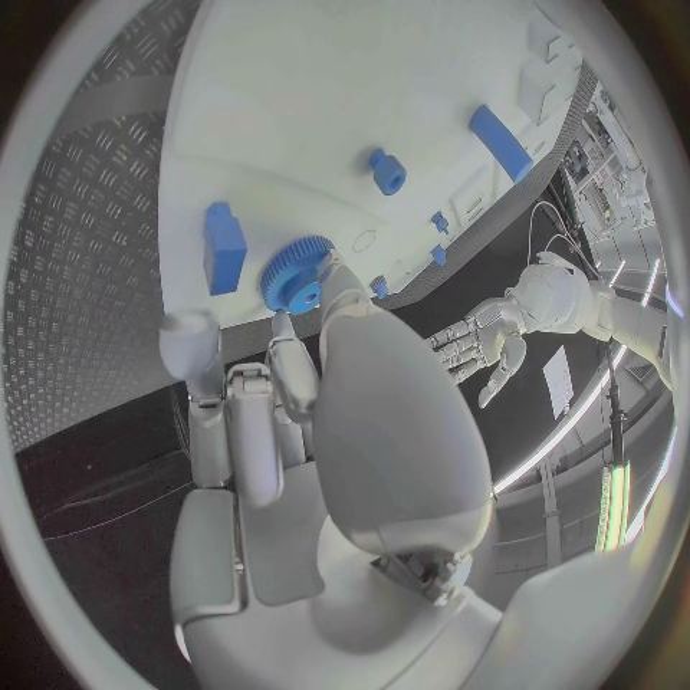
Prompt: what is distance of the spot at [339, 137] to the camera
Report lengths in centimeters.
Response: Around 6.1 cm

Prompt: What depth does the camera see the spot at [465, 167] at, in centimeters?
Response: Around 12.3 cm

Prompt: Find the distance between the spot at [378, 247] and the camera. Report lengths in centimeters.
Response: Around 18.0 cm

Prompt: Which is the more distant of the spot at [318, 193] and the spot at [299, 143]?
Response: The spot at [318, 193]

